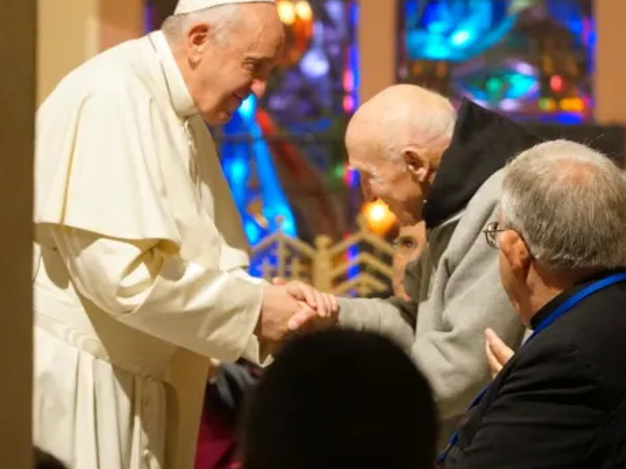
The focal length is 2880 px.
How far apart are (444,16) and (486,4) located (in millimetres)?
312

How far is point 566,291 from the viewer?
580 cm

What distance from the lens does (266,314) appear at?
7.50 metres

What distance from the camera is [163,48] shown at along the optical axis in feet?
25.9

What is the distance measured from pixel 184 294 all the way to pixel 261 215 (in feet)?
39.0

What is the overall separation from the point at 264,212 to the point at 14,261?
50.8 ft

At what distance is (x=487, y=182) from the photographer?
732 cm

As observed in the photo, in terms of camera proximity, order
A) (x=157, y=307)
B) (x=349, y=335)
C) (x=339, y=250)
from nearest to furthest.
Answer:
1. (x=349, y=335)
2. (x=157, y=307)
3. (x=339, y=250)

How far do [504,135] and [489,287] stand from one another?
2.23 ft

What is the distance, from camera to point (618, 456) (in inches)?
214

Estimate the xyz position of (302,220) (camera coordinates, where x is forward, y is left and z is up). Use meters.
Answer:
(19.34, 0.07, 0.09)

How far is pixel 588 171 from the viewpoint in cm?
579

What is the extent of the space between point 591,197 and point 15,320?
7.07 feet

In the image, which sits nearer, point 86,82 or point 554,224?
point 554,224

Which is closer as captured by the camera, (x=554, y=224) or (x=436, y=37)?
(x=554, y=224)

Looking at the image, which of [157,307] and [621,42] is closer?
[157,307]

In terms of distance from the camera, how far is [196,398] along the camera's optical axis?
8098 mm

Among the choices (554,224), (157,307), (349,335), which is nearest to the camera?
(349,335)

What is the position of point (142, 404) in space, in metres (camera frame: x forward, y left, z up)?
(7.67, 0.45, -0.45)

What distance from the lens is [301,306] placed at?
297 inches

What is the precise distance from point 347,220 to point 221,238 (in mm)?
11423

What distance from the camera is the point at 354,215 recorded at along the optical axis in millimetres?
19441

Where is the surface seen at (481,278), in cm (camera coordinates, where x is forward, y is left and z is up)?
(708, -41, -11)
